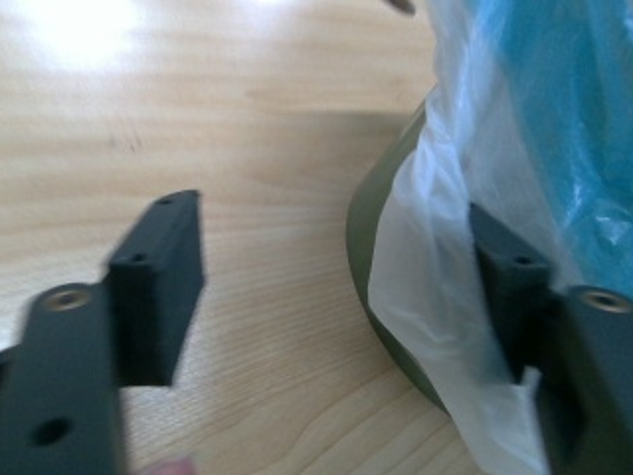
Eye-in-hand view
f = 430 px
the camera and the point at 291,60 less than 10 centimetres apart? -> no
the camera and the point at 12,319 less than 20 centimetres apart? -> yes
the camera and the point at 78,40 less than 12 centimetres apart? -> no
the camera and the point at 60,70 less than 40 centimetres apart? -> yes
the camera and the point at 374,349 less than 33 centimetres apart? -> yes
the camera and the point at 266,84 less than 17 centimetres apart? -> no
